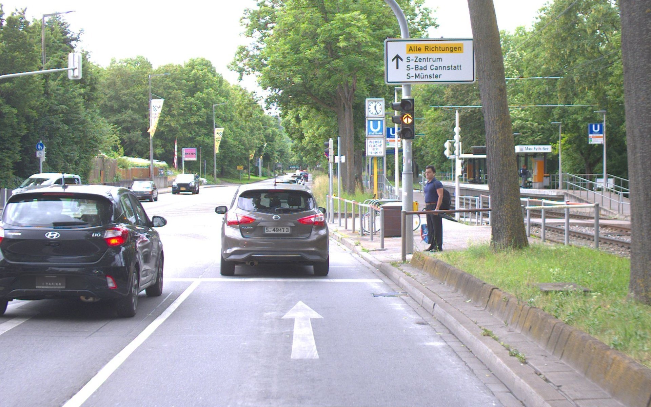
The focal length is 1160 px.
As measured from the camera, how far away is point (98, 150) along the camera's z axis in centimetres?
7917

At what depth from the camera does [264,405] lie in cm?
792

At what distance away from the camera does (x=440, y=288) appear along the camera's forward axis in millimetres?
15399

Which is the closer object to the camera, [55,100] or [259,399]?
[259,399]

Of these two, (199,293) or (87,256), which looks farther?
(199,293)

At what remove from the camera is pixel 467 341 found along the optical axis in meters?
11.2

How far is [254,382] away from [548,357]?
2.36m

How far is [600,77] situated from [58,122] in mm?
29701

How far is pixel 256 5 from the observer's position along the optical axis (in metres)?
58.9

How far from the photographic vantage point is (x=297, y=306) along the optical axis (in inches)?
571

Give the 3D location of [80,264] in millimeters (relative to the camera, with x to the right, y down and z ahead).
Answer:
(-2616, 697, 12494)

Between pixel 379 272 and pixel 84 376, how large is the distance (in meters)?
11.3

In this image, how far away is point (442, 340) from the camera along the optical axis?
444 inches

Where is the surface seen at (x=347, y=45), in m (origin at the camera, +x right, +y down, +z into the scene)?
(0.98, -6.24, 47.35)

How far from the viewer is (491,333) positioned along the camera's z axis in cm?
1073

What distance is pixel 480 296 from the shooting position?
13.4m

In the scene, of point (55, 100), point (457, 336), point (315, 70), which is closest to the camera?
point (457, 336)

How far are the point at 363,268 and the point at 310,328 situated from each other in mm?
8683

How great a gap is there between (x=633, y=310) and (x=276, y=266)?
912 cm

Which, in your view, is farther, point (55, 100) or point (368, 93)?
point (55, 100)

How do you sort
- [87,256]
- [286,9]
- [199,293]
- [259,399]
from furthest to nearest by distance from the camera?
[286,9]
[199,293]
[87,256]
[259,399]

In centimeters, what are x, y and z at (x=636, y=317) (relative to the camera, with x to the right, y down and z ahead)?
(262, 98, 974)

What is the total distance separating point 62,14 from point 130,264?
5868 centimetres
